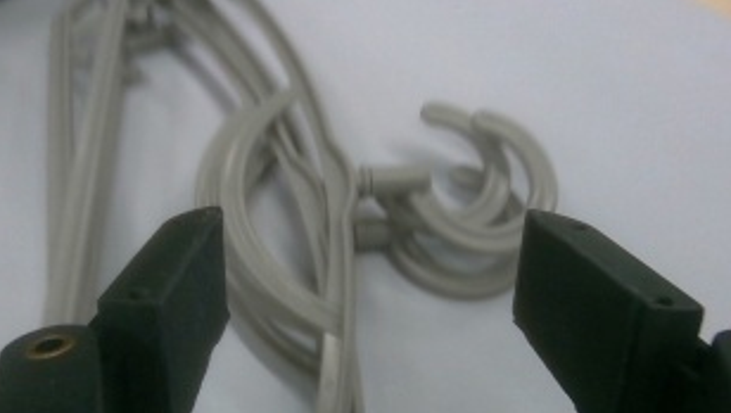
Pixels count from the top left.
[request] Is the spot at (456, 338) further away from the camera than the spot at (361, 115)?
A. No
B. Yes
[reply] A. No
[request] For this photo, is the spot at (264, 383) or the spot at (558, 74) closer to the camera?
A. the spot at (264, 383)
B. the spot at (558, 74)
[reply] A. the spot at (264, 383)
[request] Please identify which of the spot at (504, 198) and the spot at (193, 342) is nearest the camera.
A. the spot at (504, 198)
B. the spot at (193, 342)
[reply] B. the spot at (193, 342)
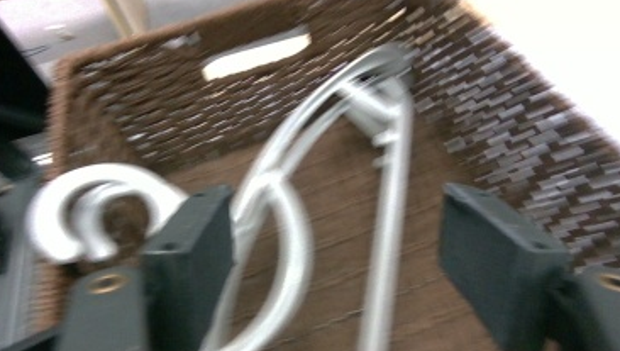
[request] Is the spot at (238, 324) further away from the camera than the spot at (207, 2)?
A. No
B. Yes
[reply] A. No
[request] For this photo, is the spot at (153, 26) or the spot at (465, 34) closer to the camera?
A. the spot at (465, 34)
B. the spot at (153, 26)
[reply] A. the spot at (465, 34)
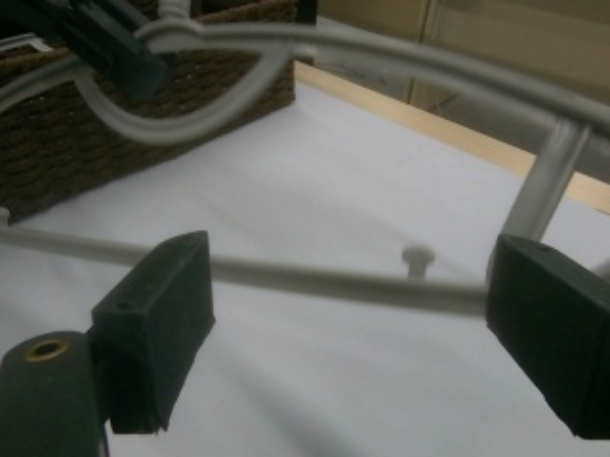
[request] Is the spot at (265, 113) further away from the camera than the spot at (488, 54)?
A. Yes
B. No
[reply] B. No
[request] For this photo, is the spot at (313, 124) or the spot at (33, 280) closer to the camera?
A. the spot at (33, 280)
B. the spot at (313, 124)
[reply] A. the spot at (33, 280)
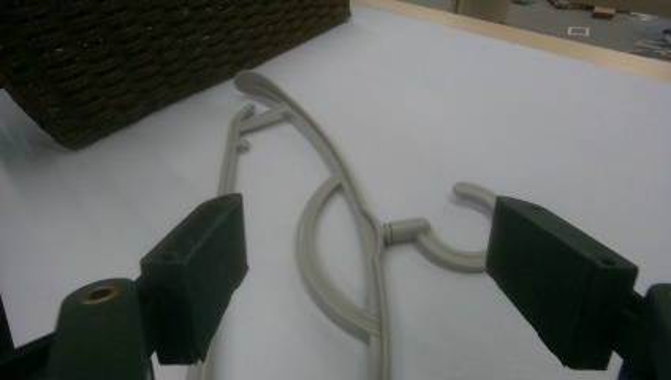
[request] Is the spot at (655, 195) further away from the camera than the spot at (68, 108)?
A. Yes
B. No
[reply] B. No
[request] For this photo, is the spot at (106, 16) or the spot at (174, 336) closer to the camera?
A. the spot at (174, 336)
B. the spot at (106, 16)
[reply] A. the spot at (174, 336)
